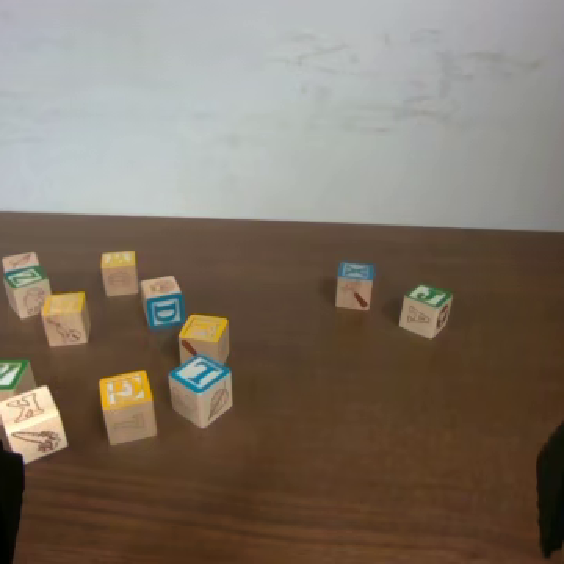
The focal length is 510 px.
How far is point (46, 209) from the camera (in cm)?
66.3
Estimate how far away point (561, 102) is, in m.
0.540
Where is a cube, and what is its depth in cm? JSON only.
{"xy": [199, 378], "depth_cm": 32.7}
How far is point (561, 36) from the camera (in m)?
0.510
